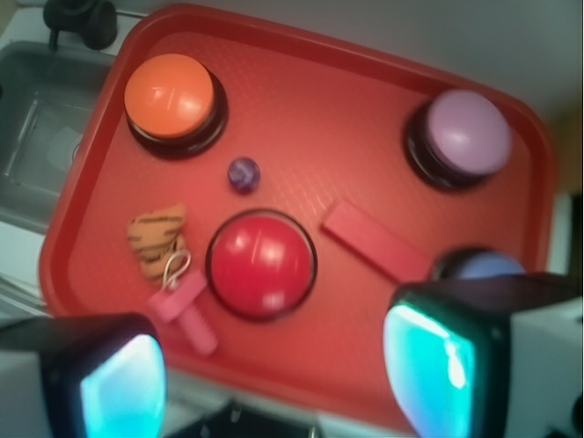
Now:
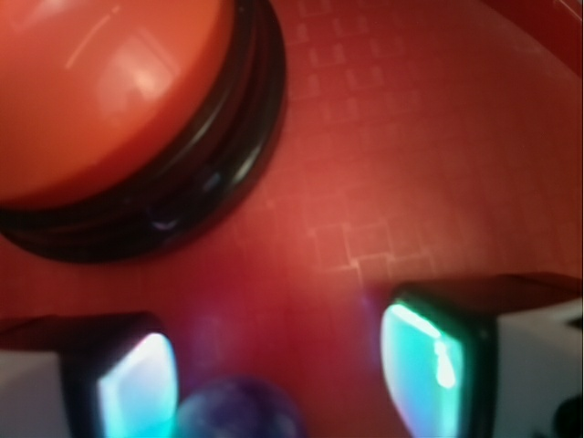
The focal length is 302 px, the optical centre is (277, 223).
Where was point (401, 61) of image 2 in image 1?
[256, 82]
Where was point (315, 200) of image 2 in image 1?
[244, 125]
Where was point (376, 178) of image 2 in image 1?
[258, 115]
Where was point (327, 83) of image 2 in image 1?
[237, 94]
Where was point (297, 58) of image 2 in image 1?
[227, 89]
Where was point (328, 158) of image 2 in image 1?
[244, 113]
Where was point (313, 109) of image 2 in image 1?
[236, 102]
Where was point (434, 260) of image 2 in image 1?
[278, 130]
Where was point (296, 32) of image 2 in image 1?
[224, 81]
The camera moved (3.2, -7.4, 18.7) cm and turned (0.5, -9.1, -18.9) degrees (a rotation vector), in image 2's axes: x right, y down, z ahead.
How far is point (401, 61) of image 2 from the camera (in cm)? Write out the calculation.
In image 1: (256, 82)
Lens distortion: too large to triangulate
Depth by eye ≈ 7.3 cm
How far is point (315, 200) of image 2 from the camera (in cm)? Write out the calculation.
In image 1: (244, 125)
Lens distortion: small
With the camera's turn undone = (244, 125) rotated by (-0.5, 9.1, 18.9) degrees = (324, 130)
Disparity in y = 130 - 200 = -70 px
Pixels from centre = 130 - 223 = -93 px
Depth = (focal length * move down - pixels from centre * move ahead) / disparity = (302 * (-7.4) - (-93) * 18.7) / (-70) = (-2234.8 - (-1739.1)) / (-70) = -495.7 / (-70) = 7.1 cm
